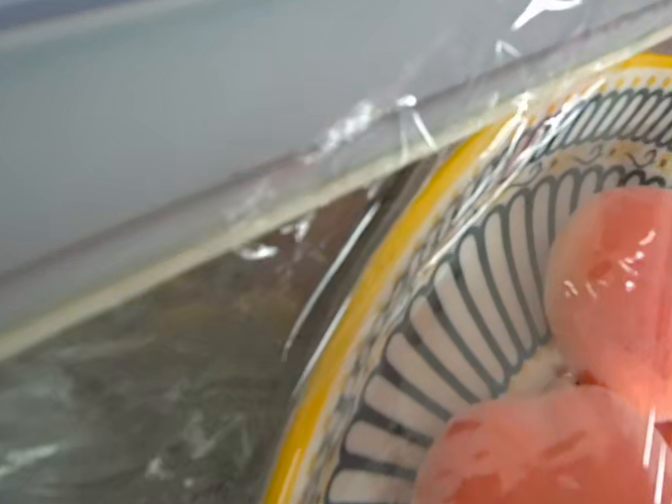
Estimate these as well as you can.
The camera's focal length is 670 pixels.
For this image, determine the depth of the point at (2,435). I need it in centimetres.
11.5 centimetres

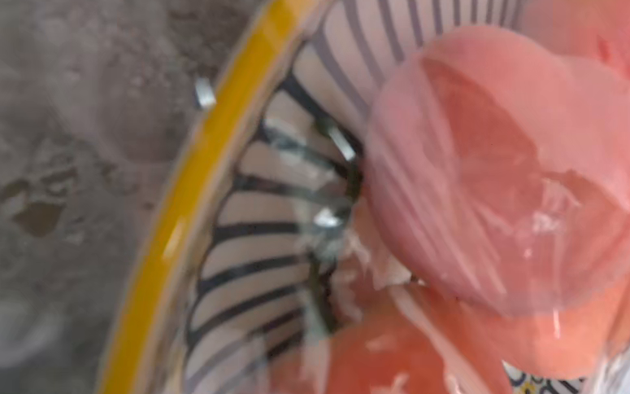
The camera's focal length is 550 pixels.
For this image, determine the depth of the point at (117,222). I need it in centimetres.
9.3 centimetres

